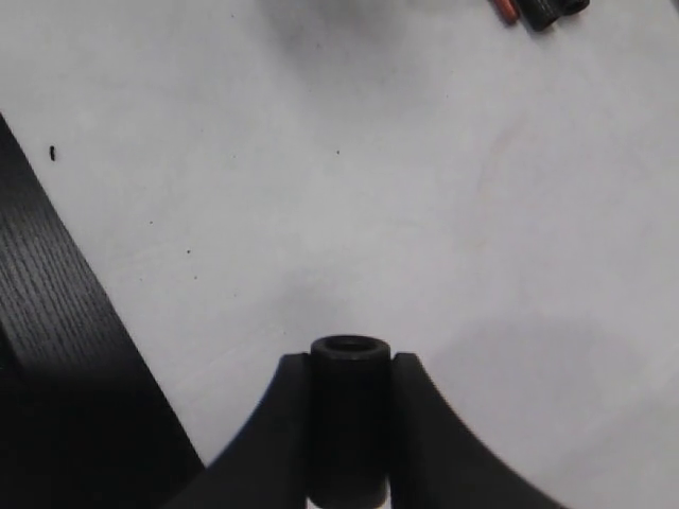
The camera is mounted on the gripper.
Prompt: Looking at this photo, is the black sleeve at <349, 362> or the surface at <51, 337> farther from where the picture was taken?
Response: The surface at <51, 337> is more distant.

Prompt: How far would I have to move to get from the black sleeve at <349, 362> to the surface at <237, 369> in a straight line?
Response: Straight line: 18.8 centimeters.

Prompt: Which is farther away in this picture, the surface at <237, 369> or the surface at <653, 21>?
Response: The surface at <653, 21>.

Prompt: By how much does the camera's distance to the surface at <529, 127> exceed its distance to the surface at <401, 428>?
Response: About 22.5 centimeters further away.

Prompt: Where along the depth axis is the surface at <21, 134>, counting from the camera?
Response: 28.0 centimeters or so.

